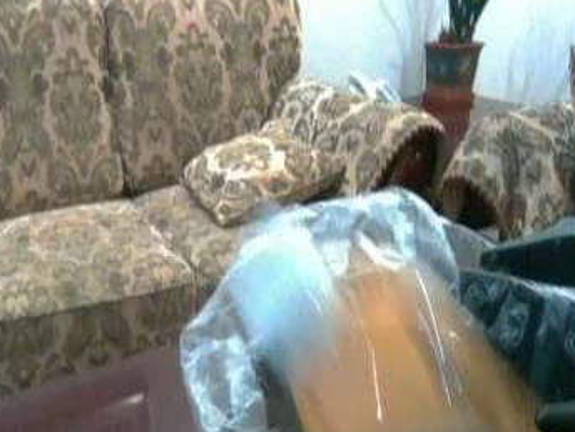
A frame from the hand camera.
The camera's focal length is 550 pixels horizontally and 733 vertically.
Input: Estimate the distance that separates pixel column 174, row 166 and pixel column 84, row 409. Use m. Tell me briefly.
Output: It comes to 1.15 metres.
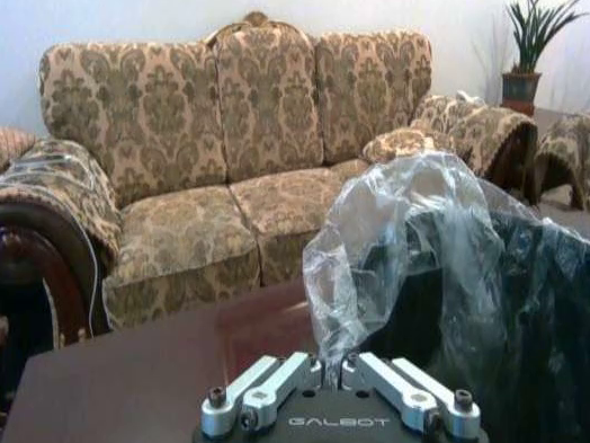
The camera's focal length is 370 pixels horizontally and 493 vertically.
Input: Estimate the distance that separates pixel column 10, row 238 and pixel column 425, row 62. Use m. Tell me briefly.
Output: It comes to 2.04 metres.
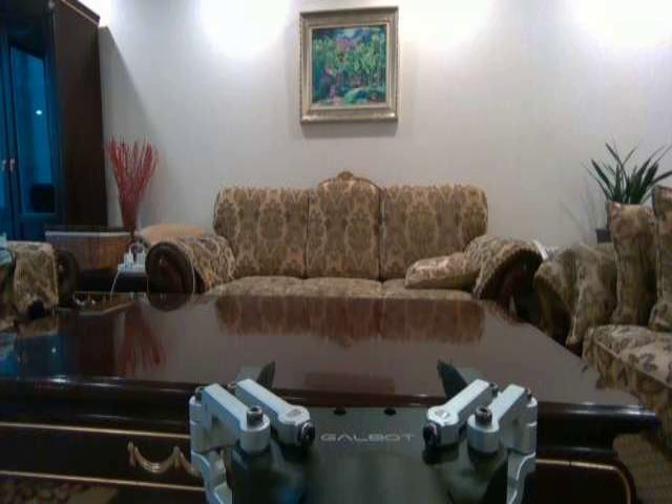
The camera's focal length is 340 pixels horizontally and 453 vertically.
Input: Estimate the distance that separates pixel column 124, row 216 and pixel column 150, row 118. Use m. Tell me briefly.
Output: It comes to 0.68 metres.
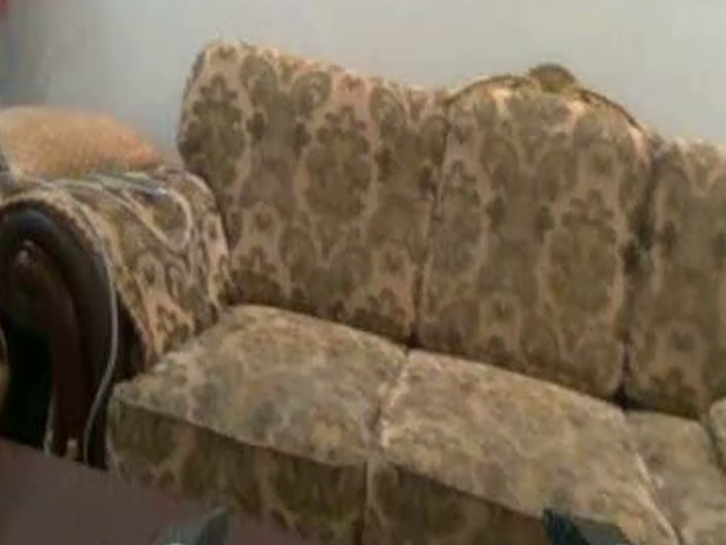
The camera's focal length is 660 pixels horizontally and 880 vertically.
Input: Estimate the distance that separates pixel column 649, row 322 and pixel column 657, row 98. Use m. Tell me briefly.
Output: It comes to 0.55 metres.
